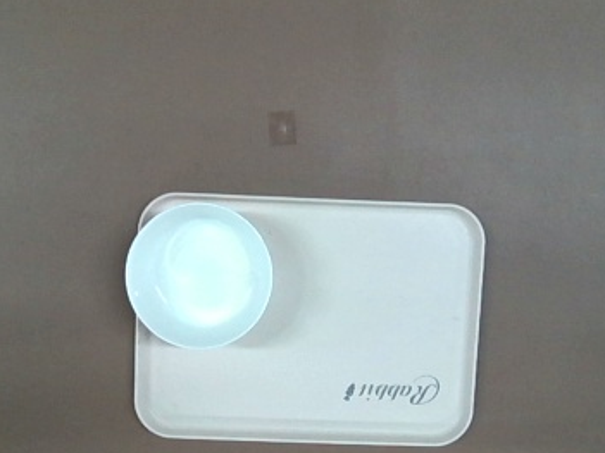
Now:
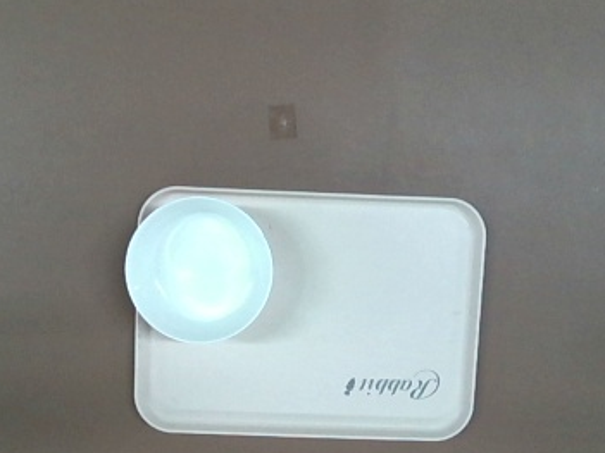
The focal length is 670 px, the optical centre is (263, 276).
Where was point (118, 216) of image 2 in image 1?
[118, 222]
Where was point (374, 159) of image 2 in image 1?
[374, 165]
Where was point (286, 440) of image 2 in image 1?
[286, 445]
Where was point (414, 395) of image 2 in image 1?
[414, 400]
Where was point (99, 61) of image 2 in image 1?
[99, 67]
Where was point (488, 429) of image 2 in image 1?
[488, 434]
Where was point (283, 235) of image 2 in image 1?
[283, 241]
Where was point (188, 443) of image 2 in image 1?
[188, 448]
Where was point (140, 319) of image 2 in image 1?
[140, 325]
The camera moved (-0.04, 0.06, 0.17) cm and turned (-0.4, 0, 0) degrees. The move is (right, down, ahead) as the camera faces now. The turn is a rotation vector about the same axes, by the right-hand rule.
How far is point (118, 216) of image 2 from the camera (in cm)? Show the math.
In image 1: (118, 222)
Lens distortion: small
Without the rotation = (118, 222) rotated by (0.4, 0, 0) degrees = (118, 217)
Disparity in y = 217 - 216 = 1 px, too small to triangulate
Estimated depth ≈ 58.9 cm
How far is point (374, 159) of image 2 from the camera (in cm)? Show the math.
In image 1: (374, 165)
Lens distortion: small
Without the rotation = (374, 165) rotated by (0.4, 0, 0) degrees = (374, 160)
Disparity in y = 160 - 159 = 1 px, too small to triangulate
Estimated depth ≈ 58.9 cm
